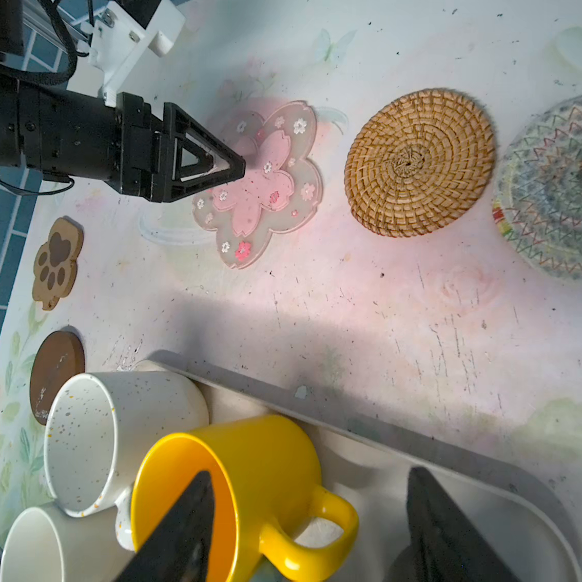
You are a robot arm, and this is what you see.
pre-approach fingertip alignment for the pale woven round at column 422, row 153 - right: 3.4 inches, up: 2.2 inches
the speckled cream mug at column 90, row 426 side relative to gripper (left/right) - left
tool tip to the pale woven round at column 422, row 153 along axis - 8.3 inches
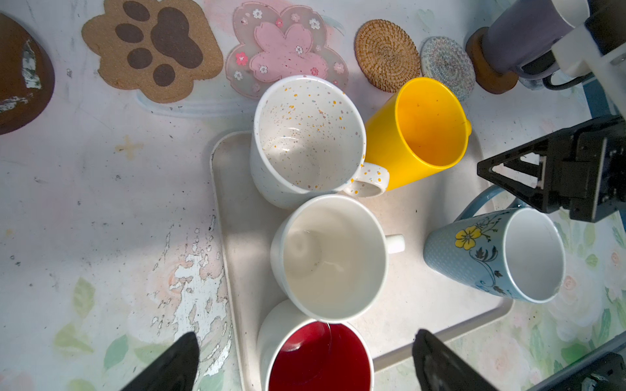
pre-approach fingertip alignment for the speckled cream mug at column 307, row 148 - right: 0.0 inches, up: 1.2 inches
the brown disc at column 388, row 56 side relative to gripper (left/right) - right
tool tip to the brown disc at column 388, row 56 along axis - 12.3 inches
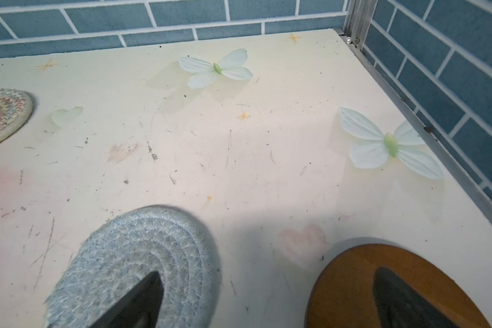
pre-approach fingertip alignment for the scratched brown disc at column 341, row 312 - right: 1.9 inches, down: 2.0 inches
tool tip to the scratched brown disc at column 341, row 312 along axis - 0.6 inches
